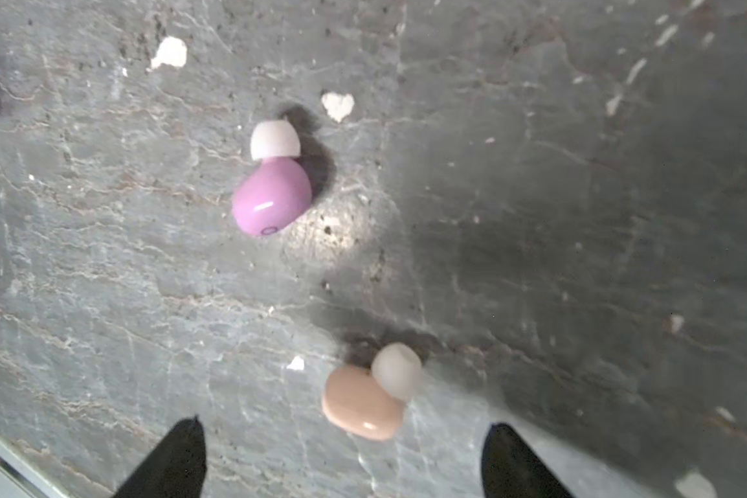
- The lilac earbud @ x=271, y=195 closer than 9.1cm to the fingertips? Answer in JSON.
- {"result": true}
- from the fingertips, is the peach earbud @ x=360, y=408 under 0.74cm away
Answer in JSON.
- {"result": false}
